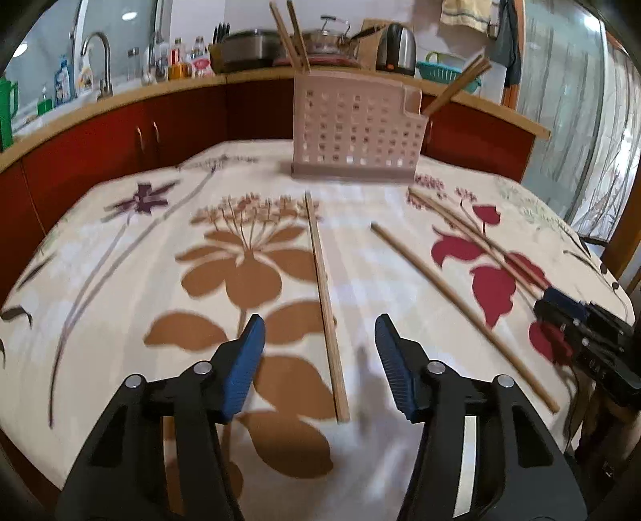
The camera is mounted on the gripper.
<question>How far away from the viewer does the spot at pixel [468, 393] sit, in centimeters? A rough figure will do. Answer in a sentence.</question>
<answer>The distance from the camera to the spot at pixel [468, 393] is 6 centimeters.</answer>
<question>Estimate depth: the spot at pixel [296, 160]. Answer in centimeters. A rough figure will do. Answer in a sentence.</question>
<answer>Seen from the camera, the spot at pixel [296, 160] lies at a depth of 31 centimeters.</answer>
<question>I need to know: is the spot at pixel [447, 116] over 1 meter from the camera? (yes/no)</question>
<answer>no</answer>
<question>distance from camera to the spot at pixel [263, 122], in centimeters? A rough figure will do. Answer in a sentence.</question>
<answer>The camera sees the spot at pixel [263, 122] at a depth of 80 centimeters.</answer>
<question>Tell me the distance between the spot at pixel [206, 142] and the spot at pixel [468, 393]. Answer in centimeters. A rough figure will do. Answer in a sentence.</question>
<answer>Measured in 3D, the distance from the spot at pixel [206, 142] to the spot at pixel [468, 393] is 99 centimeters.</answer>
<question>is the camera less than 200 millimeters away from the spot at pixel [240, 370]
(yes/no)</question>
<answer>yes</answer>
